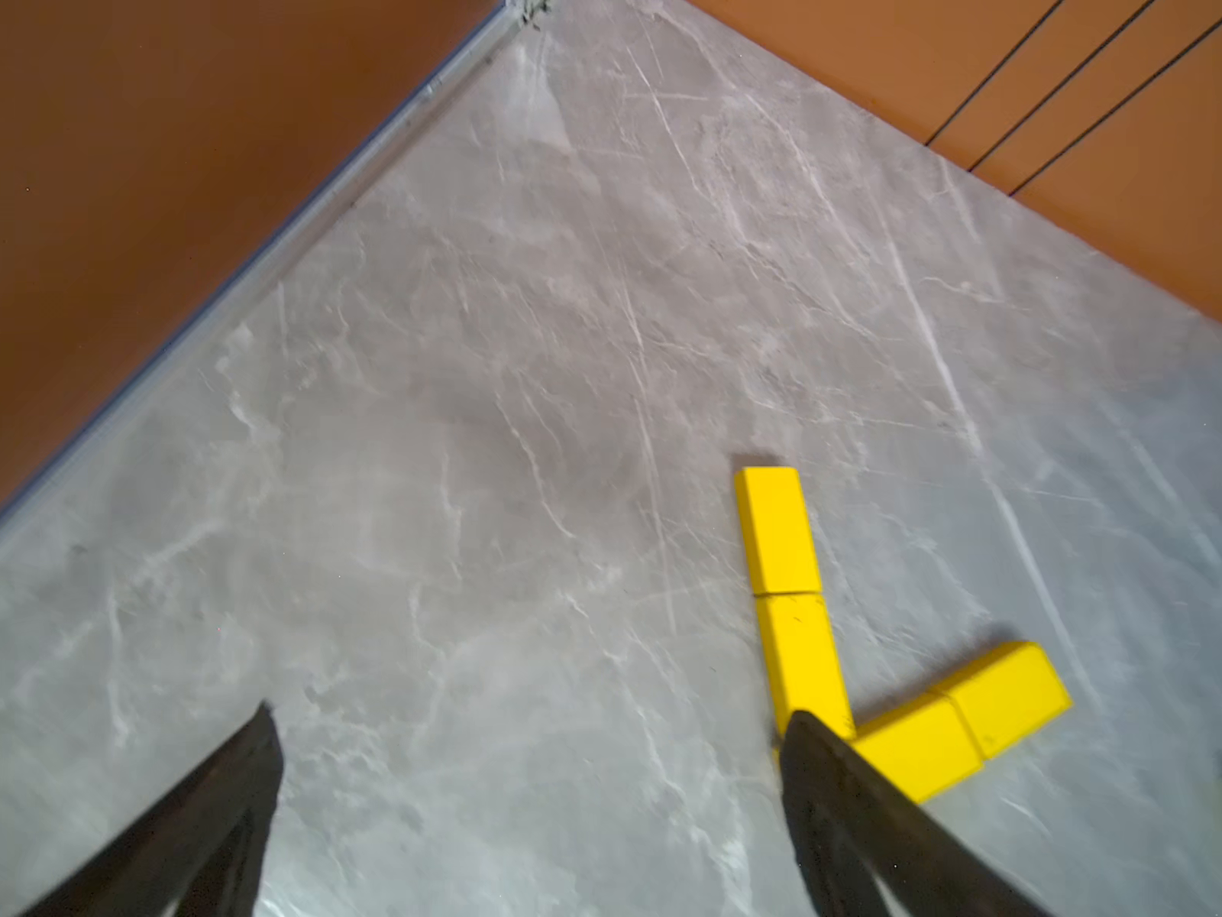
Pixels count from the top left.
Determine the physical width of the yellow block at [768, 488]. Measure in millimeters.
Approximately 34 mm
